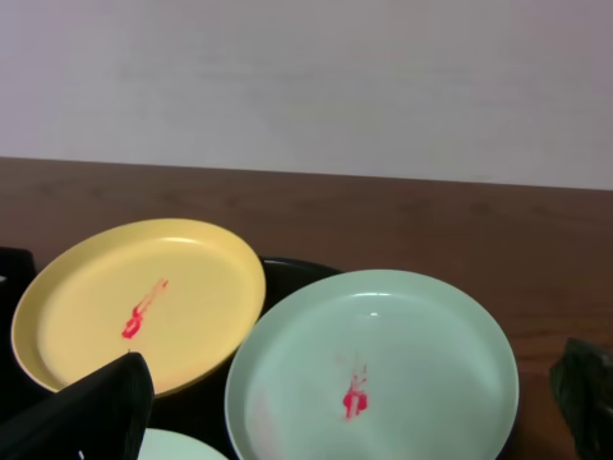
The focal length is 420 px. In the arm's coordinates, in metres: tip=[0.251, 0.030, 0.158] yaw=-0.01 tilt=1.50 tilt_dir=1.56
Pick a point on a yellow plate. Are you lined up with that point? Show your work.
Yellow plate: at (139, 317)
Where the gripper would land if lowered straight down: below the image
Error right in the image ≈ -0.164 m
Error up in the image ≈ 0.187 m
Image right, in the arm's axes = (cos(yaw), sin(yaw)) = (cos(-0.01), sin(-0.01)) = (1.000, -0.010)
Image up, in the arm's axes = (-sin(yaw), cos(yaw)) = (0.010, 1.000)
Move = error right * image right + error up * image up = -0.164 * (1.000, -0.010) + 0.187 * (0.010, 1.000) = (-0.162, 0.189) m
Goal = tip + move = (0.251, 0.030) + (-0.162, 0.189) = (0.089, 0.219) m
Distance to move = sqrt((-0.162)^2 + 0.189^2) = 0.249 m
Lined up (within 0.02 m)? 0.249 >= 0.02, so no
